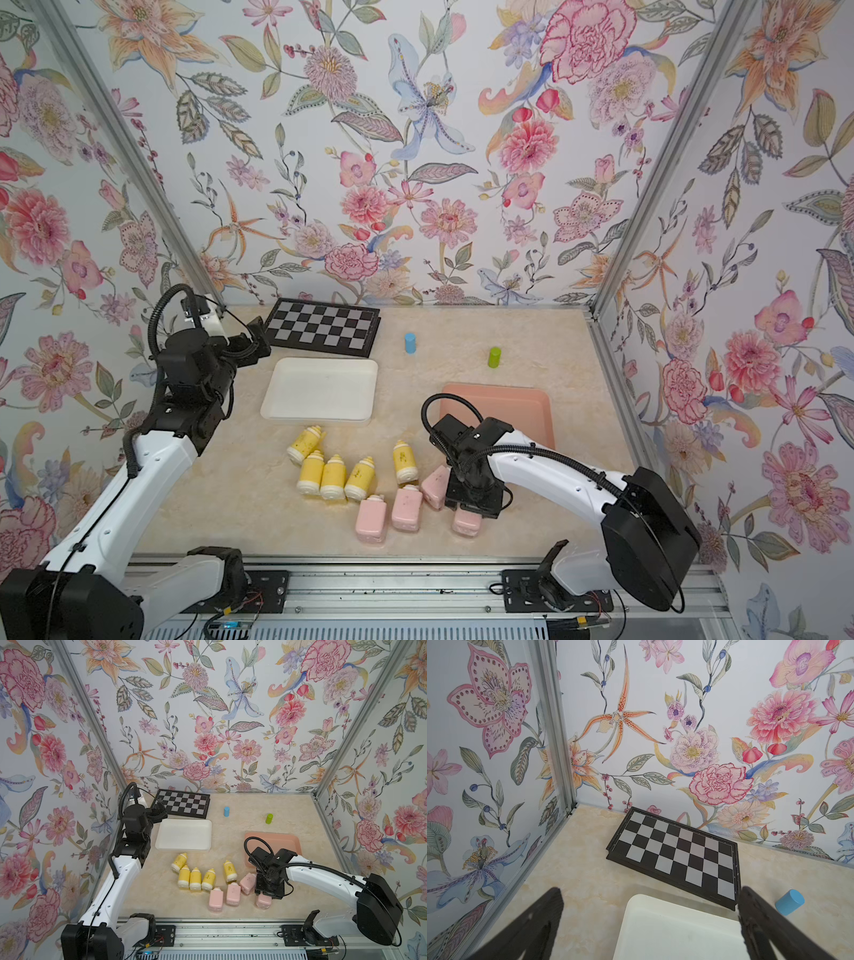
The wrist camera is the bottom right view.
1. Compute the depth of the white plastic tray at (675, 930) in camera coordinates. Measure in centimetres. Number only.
35
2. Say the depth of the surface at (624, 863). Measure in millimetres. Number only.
434
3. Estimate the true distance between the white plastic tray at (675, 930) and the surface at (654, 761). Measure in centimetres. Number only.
36
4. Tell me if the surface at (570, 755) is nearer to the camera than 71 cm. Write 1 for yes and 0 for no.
1
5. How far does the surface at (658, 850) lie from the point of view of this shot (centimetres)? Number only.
44
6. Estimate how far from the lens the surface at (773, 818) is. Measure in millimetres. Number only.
499
